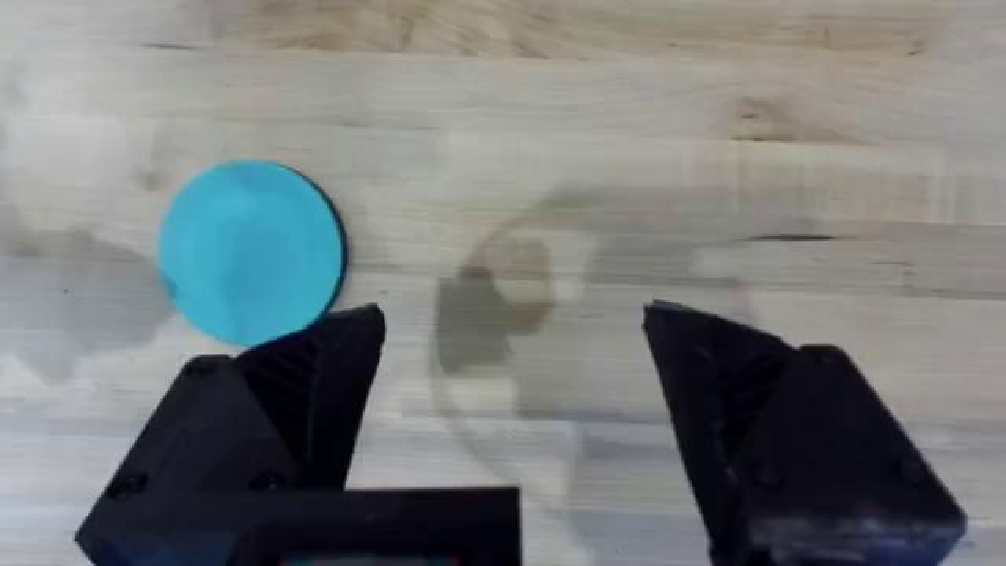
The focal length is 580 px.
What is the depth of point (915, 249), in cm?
35.3
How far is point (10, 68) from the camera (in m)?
0.363
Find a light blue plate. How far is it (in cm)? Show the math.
Location: (253, 236)
Endpoints: (165, 281), (338, 218)
Apparent span = sqrt((338 - 165)^2 + (281 - 218)^2) = 184 px
Actual span: about 11.7 cm
Distance from the camera = focal length * actual span / apparent span = 580 * 11.7 / 184 = 36.9 cm
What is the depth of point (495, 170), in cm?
35.8
